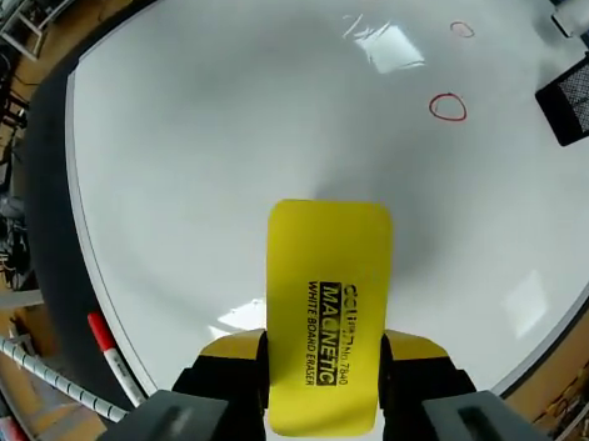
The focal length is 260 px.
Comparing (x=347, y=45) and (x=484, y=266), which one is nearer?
(x=484, y=266)

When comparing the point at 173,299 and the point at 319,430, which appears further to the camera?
the point at 173,299

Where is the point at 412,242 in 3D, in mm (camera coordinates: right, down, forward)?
(83, 16, 175)

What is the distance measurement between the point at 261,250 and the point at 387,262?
0.107 meters

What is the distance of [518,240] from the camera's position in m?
0.167

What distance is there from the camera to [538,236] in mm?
165

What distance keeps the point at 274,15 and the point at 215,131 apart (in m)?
0.140

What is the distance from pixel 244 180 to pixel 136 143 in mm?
115

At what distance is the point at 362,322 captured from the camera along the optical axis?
0.290ft

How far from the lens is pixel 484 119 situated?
0.179 meters

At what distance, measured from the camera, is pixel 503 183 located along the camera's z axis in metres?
0.173

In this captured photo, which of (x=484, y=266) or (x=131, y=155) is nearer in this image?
(x=484, y=266)

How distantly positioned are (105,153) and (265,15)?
207 millimetres

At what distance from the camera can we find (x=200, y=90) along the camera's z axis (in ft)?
0.658

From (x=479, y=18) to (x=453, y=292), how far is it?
328mm

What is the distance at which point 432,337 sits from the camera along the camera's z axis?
0.544 feet

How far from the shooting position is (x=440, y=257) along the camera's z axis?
17.2 centimetres

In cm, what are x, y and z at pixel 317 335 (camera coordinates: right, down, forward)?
(0.7, 4.2, 9.0)

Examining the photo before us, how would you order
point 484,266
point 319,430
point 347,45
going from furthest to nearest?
point 347,45, point 484,266, point 319,430

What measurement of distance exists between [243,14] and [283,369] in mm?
300

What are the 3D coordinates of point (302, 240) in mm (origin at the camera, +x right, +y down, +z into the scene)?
(3, 7, 94)

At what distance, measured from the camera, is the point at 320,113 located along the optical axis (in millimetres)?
189

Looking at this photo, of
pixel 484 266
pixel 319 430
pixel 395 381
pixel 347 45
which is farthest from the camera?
pixel 347 45
